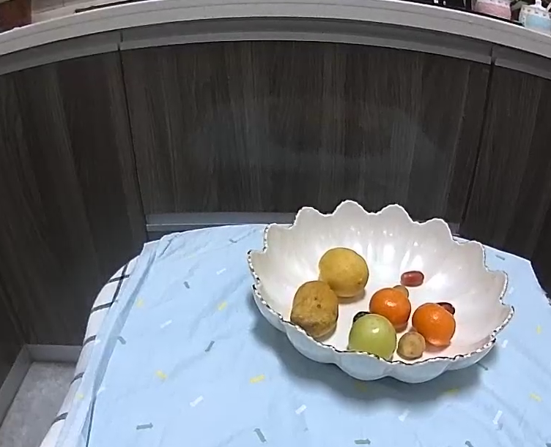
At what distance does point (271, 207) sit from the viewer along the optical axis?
2.591 feet

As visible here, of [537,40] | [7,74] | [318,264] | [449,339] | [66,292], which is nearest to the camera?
[449,339]

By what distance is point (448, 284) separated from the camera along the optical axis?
1.682 feet

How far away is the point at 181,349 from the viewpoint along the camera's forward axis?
0.428 metres

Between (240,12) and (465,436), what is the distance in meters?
0.601

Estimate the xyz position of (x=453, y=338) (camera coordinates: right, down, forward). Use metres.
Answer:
(0.191, 0.113, 0.441)

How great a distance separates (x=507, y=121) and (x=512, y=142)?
0.039m

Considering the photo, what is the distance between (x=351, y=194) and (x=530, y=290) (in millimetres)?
347

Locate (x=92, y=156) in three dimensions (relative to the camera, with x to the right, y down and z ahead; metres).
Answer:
(-0.312, -0.129, 0.742)

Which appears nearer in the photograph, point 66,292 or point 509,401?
point 509,401

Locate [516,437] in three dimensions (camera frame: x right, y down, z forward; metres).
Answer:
(0.226, 0.180, 0.335)

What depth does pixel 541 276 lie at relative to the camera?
83.3 centimetres

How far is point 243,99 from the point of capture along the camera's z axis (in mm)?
697

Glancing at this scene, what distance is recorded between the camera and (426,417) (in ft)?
1.192

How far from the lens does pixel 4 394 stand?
2.760 ft

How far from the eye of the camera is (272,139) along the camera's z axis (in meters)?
0.730

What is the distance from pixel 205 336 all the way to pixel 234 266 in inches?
5.18

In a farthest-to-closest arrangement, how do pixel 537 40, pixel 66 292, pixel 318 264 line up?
pixel 66 292 → pixel 537 40 → pixel 318 264

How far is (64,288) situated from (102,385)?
57.6 cm

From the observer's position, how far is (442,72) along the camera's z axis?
2.169ft

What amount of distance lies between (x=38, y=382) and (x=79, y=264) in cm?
35.5

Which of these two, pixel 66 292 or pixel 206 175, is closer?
pixel 206 175

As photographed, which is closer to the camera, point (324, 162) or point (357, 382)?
point (357, 382)
